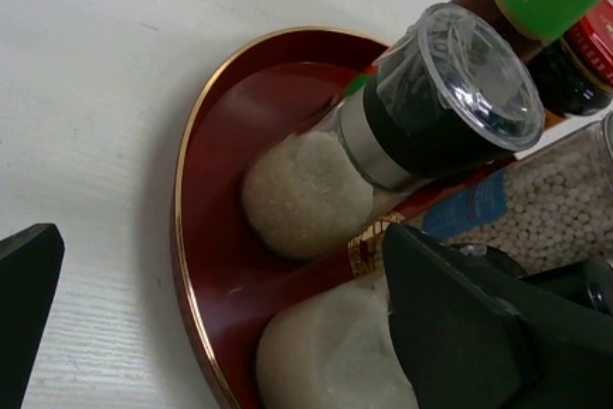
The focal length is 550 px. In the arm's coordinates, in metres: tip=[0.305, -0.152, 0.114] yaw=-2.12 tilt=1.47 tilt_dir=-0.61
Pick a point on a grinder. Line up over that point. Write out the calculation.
Grinder: pixel (340, 365)
Going straight down, the gripper lands at: (95, 333)
Error right in the image ~ 0.081 m
Error up in the image ~ -0.014 m
Image right, in the arm's axes = (cos(yaw), sin(yaw)) = (cos(-2.12), sin(-2.12)) = (-0.522, -0.853)
Image up, in the arm's axes = (-sin(yaw), cos(yaw)) = (0.853, -0.522)
Move = error right * image right + error up * image up = 0.081 * (-0.522, -0.853) + (-0.014) * (0.853, -0.522) = (-0.054, -0.062) m
New position = tip + move = (0.305, -0.152) + (-0.054, -0.062) = (0.251, -0.214) m
Length of the move = sqrt((-0.054)**2 + (-0.062)**2) = 0.082 m
Lined up before the move (within 0.02 m)? 0.082 >= 0.02, so no
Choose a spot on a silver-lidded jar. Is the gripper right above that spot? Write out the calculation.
Silver-lidded jar: pixel (588, 188)
Going straight down, the gripper lands at: (95, 333)
Error right in the image ~ 0.151 m
Error up in the image ~ 0.045 m
Image right, in the arm's axes = (cos(yaw), sin(yaw)) = (cos(-2.12), sin(-2.12)) = (-0.522, -0.853)
Image up, in the arm's axes = (-sin(yaw), cos(yaw)) = (0.853, -0.522)
Move = error right * image right + error up * image up = 0.151 * (-0.522, -0.853) + 0.045 * (0.853, -0.522) = (-0.040, -0.152) m
New position = tip + move = (0.305, -0.152) + (-0.040, -0.152) = (0.265, -0.304) m
Length of the move = sqrt((-0.040)**2 + (-0.152)**2) = 0.157 m
Lined up (within 0.02 m)? 0.157 >= 0.02, so no
